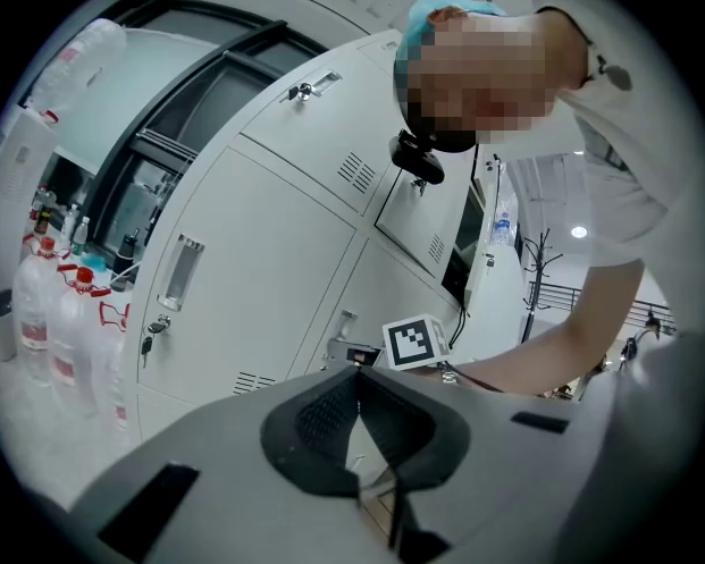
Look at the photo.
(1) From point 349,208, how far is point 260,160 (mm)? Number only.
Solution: 169
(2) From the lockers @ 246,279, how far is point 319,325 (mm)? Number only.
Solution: 146
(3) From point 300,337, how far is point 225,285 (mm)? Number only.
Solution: 149
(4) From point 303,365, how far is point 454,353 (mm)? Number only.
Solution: 606
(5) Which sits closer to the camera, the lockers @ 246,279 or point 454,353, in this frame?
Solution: lockers @ 246,279
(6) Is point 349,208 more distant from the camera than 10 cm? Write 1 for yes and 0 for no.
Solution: 1
